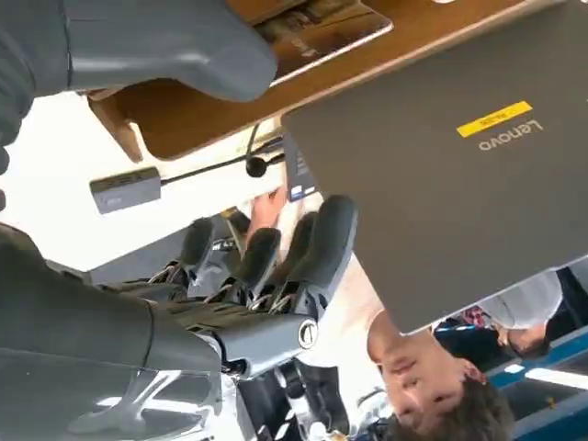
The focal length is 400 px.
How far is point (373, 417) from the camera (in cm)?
194.4
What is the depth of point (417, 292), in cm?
30.4
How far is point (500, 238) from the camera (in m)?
0.313
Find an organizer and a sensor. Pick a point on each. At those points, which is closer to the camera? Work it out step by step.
Organizer: at (191, 114), depth ≈ 16.6 cm
Sensor: at (125, 190), depth ≈ 41.9 cm
Comparison: 16.6 < 41.9
Closer: organizer
